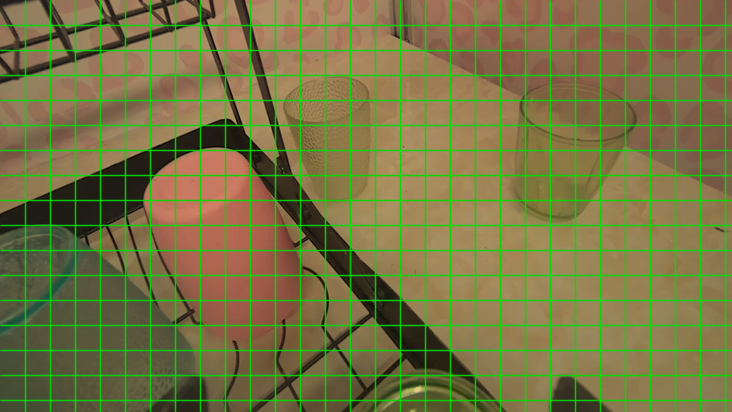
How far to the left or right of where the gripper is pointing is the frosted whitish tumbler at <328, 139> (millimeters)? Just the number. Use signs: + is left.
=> +35
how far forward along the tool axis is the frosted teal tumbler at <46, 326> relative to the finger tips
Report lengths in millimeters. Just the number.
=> 52
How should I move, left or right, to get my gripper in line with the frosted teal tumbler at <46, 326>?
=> left
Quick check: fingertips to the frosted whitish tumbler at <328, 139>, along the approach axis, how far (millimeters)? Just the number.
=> 234
